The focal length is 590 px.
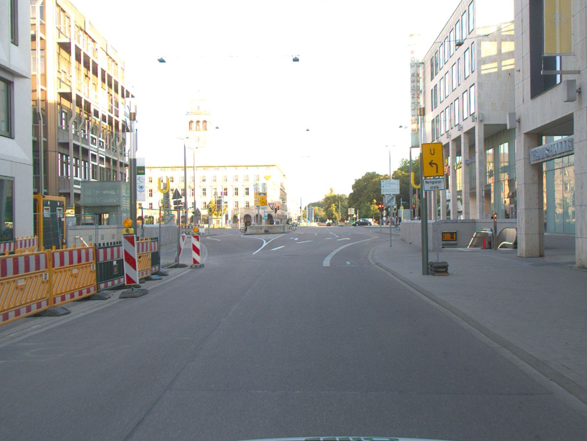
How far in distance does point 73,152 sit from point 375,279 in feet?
136

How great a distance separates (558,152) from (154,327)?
14465 millimetres

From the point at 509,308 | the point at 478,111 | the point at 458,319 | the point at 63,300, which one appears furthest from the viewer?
the point at 478,111

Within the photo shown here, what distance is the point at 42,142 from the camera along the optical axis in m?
48.9

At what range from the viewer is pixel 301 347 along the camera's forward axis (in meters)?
7.02

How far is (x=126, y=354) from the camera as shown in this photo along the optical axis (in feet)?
22.6

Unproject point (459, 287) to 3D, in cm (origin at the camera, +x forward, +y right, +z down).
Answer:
(1294, 367, 140)

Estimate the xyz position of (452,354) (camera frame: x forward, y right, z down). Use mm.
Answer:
(6700, 1813, 1452)

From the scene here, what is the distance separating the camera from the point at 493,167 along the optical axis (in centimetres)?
5674

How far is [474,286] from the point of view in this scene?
12.9 metres

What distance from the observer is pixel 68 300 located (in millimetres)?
11011

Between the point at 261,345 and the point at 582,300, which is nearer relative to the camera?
the point at 261,345

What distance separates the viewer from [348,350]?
694 cm

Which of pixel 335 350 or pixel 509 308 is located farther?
pixel 509 308

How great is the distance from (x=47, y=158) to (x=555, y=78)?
42.1m

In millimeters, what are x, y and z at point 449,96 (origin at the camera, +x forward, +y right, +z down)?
(61057, 16344, -12259)

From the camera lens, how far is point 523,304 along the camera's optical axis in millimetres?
10024

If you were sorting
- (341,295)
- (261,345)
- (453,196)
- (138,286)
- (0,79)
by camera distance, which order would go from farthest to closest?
(453,196), (0,79), (138,286), (341,295), (261,345)

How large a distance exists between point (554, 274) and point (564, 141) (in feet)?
16.4

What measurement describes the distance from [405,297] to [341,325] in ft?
11.3

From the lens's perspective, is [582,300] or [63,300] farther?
[63,300]

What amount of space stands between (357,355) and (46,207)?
76.2 ft

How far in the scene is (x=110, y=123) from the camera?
6581 cm
